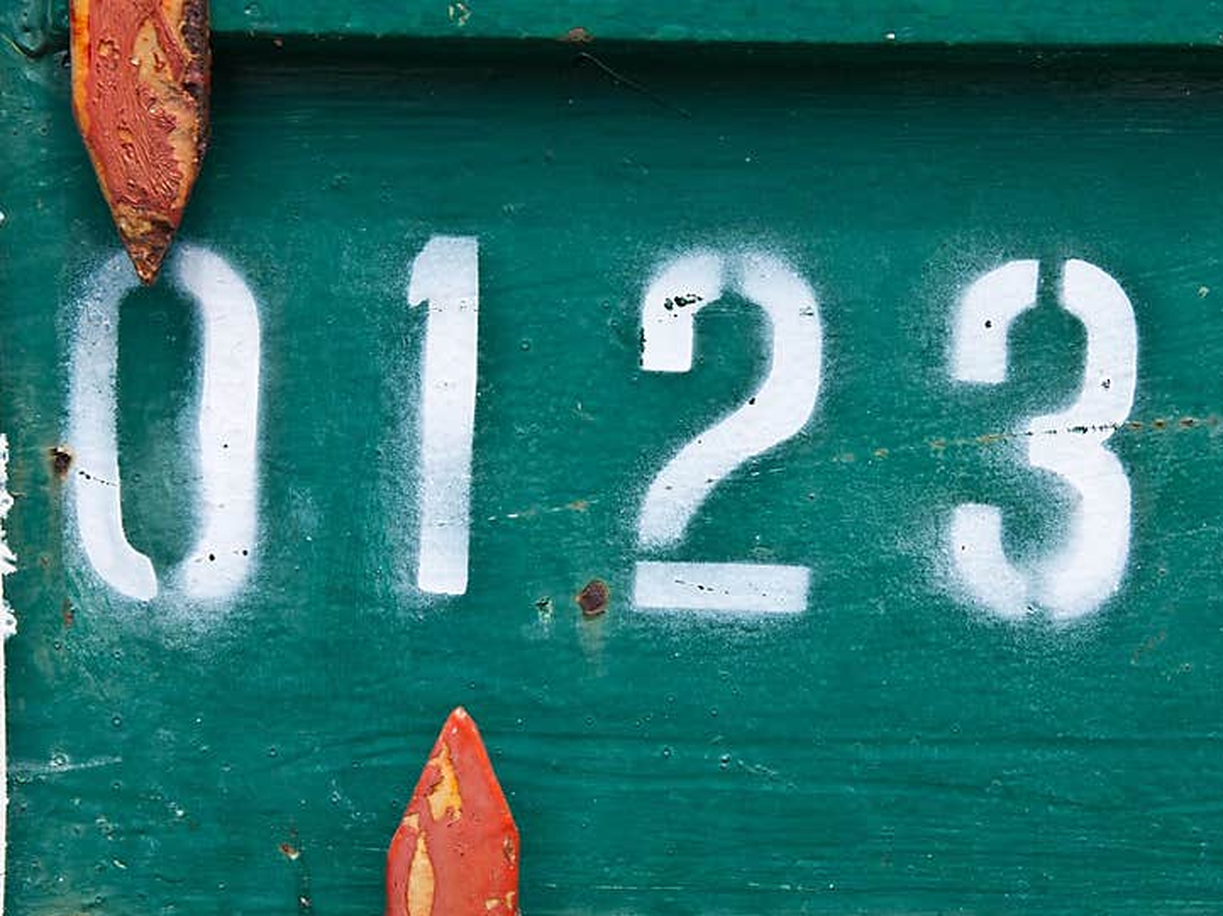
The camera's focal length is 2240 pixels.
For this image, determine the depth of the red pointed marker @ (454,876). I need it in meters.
It's roughly 0.627 meters from the lens.
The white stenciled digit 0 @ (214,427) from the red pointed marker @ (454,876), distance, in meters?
Looks like 0.144 meters.
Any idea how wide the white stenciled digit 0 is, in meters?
Something like 0.053 meters.
